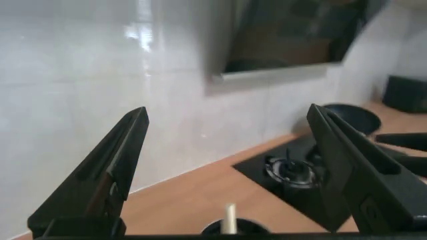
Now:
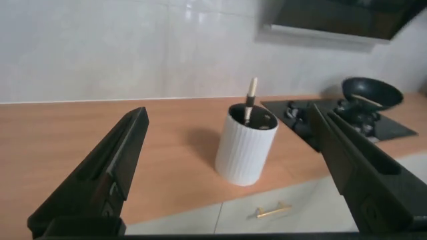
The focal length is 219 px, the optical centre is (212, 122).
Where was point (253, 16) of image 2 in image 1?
[196, 68]
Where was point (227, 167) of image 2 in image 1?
out of view
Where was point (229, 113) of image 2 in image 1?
out of view
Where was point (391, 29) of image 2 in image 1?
[340, 51]
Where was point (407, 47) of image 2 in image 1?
[353, 64]
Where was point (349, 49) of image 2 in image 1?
[305, 78]
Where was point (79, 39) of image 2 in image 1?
out of view
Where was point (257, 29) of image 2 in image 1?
[205, 81]
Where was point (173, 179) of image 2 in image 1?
out of view
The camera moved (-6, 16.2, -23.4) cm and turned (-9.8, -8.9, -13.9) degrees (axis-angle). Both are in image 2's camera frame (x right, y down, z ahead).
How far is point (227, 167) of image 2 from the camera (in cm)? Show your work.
In image 1: out of view, so can't triangulate
Depth by eye ≈ 61.9 cm
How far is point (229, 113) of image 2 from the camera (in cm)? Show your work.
In image 1: out of view, so can't triangulate
Depth by eye ≈ 57.0 cm
